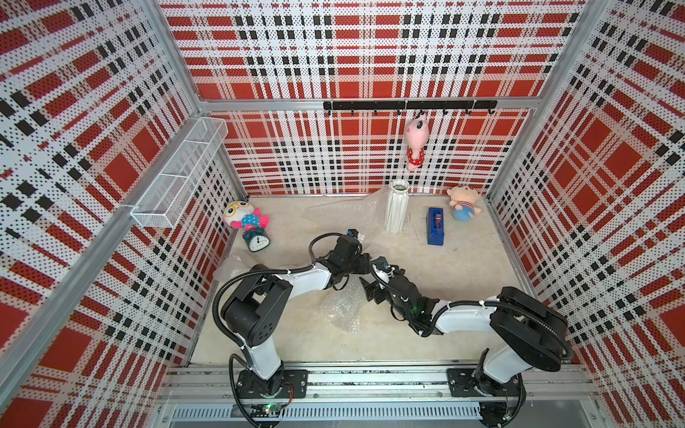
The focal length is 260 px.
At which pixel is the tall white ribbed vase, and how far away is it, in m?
(396, 207), 0.978 m
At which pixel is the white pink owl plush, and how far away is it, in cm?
(239, 214), 107.9 cm
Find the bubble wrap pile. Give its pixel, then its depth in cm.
(366, 215), 110.1 cm
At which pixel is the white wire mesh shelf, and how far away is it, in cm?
(170, 191), 72.9 cm
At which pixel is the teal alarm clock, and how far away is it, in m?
(257, 239), 1.017 m
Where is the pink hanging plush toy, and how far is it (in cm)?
(416, 142), 93.9 cm
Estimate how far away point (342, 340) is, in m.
0.834
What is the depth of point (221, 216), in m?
1.085
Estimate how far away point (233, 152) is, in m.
1.085
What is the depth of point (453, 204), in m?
1.122
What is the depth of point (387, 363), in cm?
79.5
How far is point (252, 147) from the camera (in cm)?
107.0
